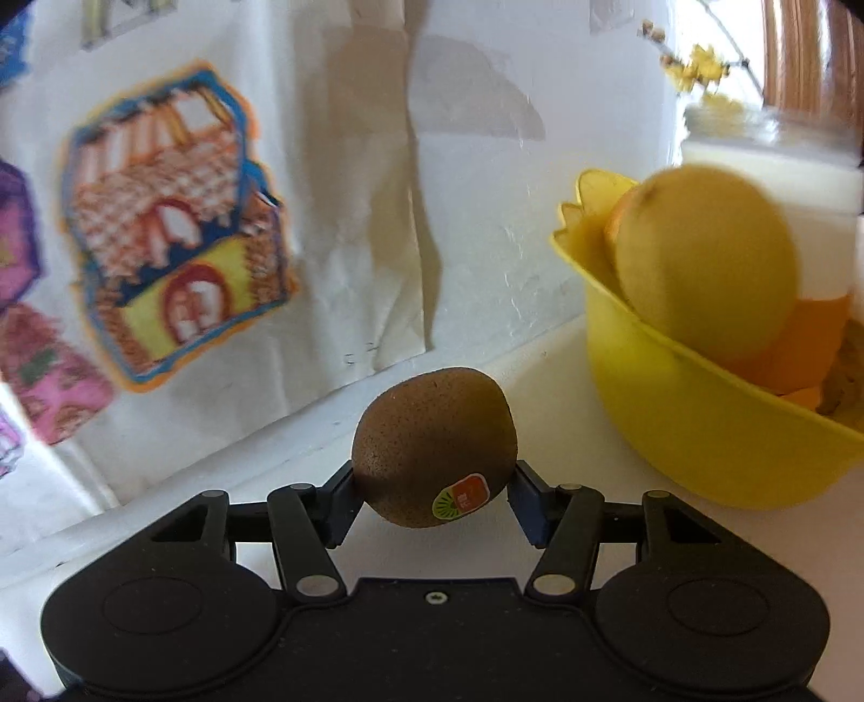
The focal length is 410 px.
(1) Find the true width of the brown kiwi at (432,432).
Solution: About 53 mm.
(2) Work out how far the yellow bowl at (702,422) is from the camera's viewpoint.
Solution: About 111 mm.
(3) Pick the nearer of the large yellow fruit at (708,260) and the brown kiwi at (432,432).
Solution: The large yellow fruit.
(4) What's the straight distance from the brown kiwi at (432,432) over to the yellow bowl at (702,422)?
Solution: About 88 mm.
